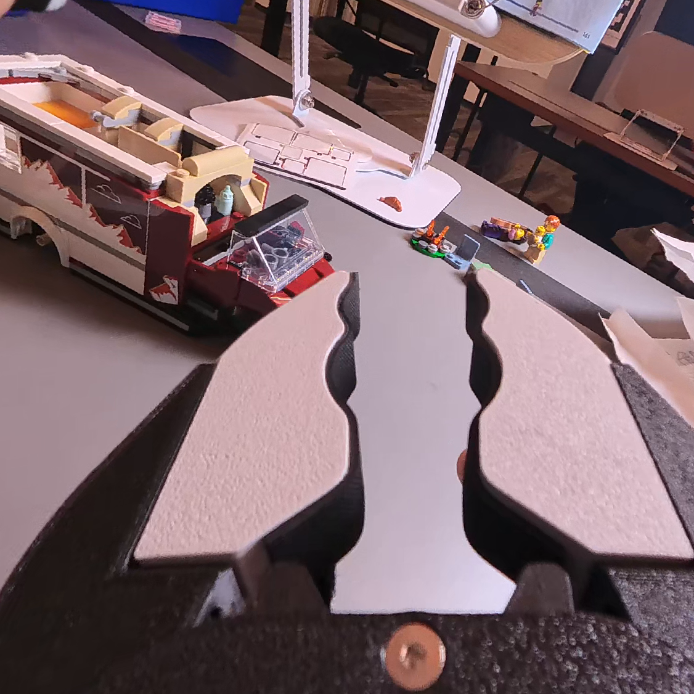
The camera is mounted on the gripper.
Along the viewing direction, how far away is the spot at pixel x=127, y=477? A rough figure will do.
8cm
What depth does the camera see the toy camper van at x=105, y=183 at? A rough figure will do.
21cm
I need the actual distance from the toy camper van at x=105, y=183 to the grey table at x=15, y=389, not the on-screen one. A rough figure will do.
8cm
